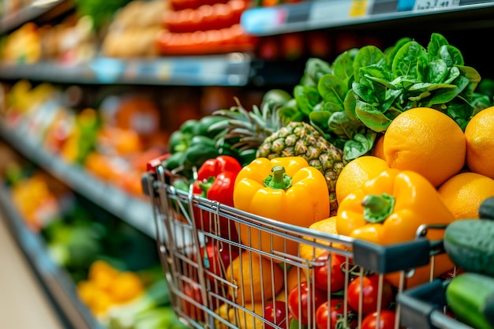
distance from the yellow bell pepper at (391, 208) to the pineapple at (279, 140) is roughly 9 inches
The camera sees the red bell pepper at (216, 191) at a depth of 33 inches.
Between pixel (349, 114) and the red tomato at (368, 293), the one lying at greater depth is pixel (349, 114).
Looking through the camera, the yellow bell pepper at (391, 208) is about 27 inches away.
The depth of the pineapple at (279, 140) is 35 inches.
